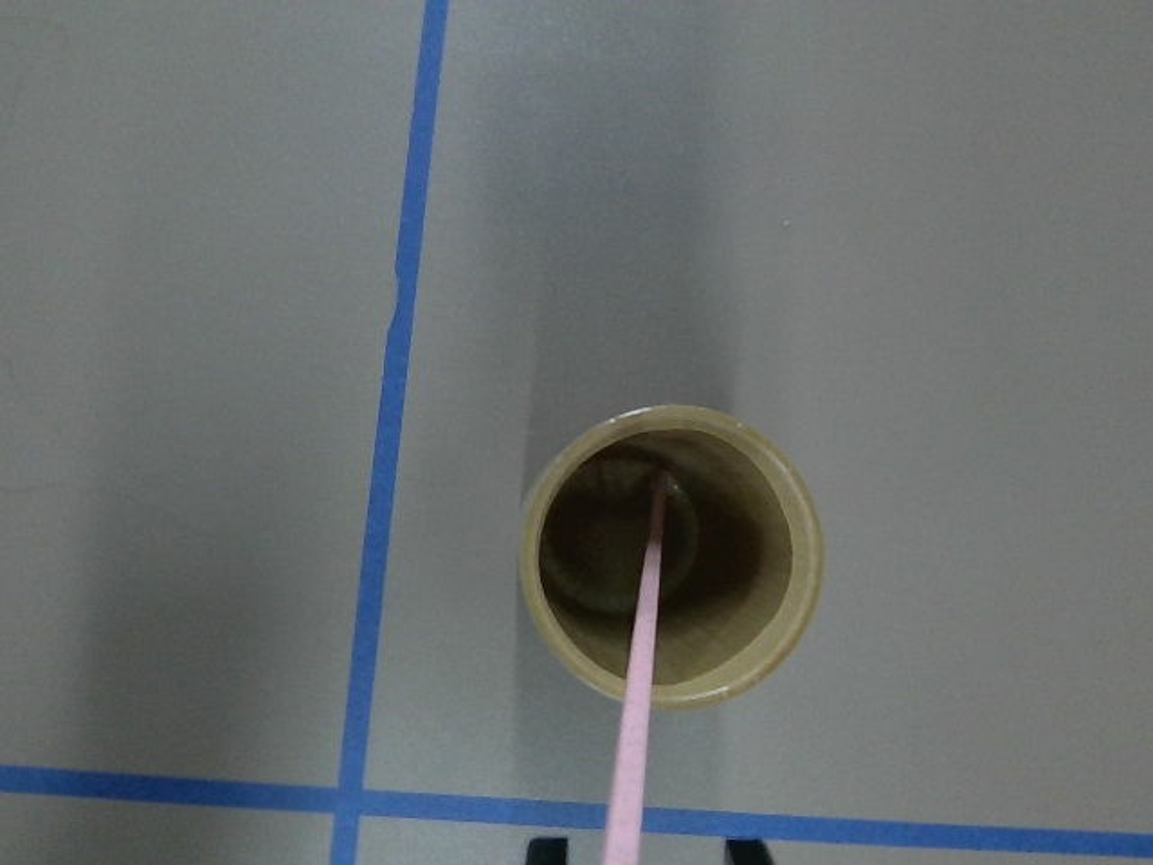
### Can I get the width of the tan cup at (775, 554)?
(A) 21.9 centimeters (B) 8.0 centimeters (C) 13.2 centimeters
(B) 8.0 centimeters

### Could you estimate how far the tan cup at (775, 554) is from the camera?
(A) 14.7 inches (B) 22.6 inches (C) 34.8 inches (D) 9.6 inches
(D) 9.6 inches

